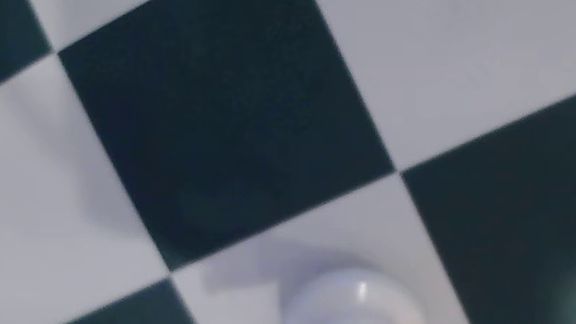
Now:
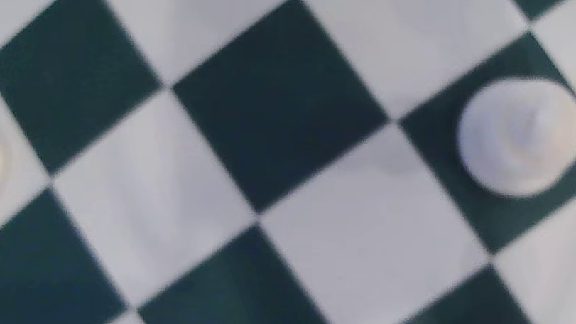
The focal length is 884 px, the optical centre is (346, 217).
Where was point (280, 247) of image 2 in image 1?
out of view
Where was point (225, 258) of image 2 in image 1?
out of view
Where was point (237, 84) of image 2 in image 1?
out of view
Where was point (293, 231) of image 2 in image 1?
out of view
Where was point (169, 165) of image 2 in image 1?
out of view
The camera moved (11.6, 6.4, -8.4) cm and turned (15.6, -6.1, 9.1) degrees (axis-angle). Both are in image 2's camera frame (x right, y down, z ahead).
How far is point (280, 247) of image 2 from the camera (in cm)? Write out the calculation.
Match in image 1: out of view, so can't triangulate
Depth: about 19.8 cm
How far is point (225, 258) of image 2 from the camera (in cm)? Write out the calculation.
Match in image 1: out of view, so can't triangulate
Depth: about 19.9 cm
